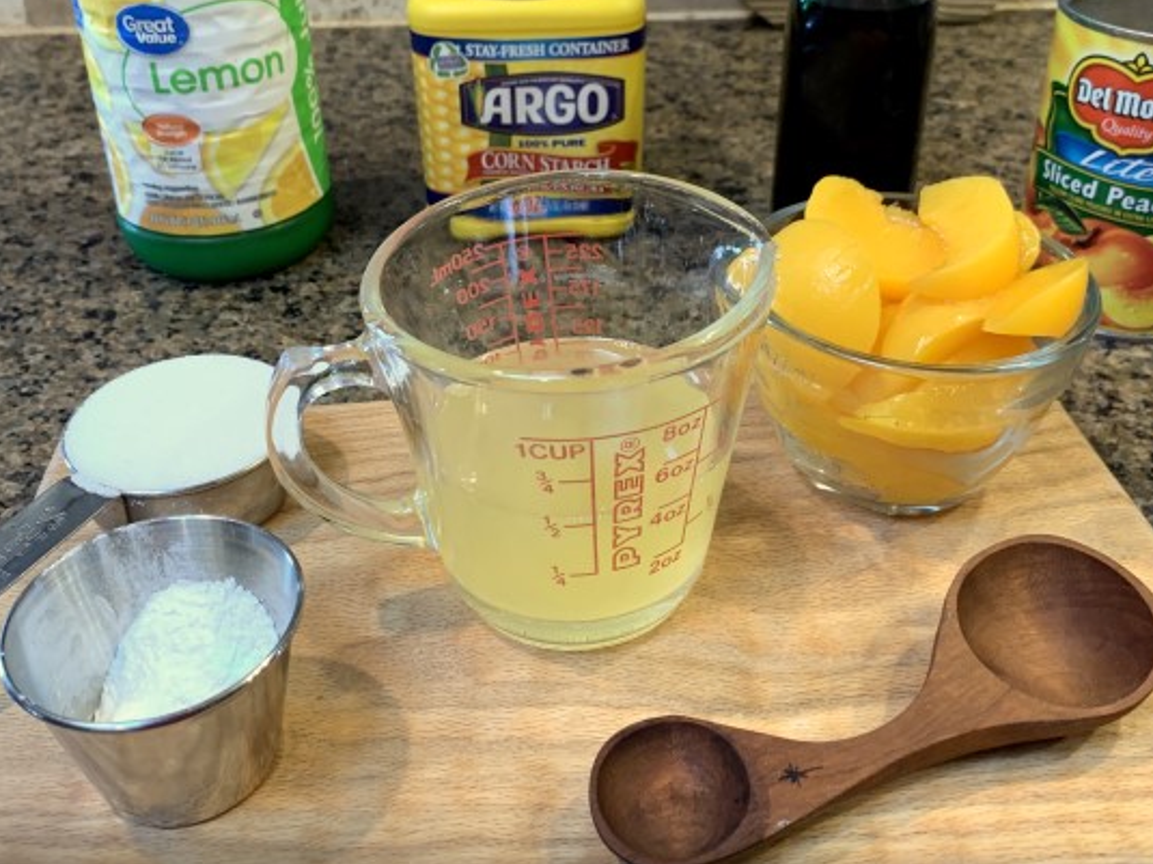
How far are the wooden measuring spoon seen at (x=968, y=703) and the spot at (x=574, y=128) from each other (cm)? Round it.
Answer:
24 centimeters
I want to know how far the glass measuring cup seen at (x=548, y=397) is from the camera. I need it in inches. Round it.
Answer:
17 inches
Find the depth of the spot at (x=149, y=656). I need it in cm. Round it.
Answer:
45 centimeters
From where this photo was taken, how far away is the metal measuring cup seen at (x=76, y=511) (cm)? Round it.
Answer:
50 centimeters
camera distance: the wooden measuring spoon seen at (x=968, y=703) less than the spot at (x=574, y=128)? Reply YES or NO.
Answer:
YES
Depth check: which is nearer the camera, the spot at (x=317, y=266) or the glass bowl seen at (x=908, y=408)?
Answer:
the glass bowl seen at (x=908, y=408)
